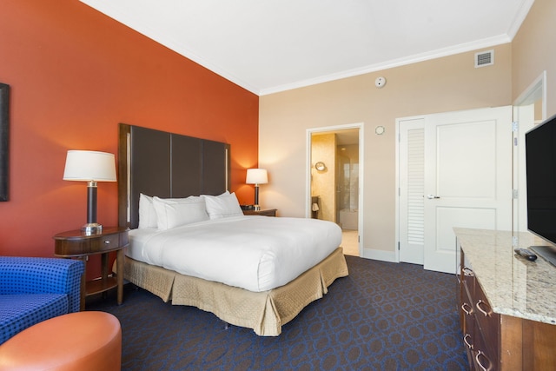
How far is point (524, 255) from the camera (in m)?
1.321
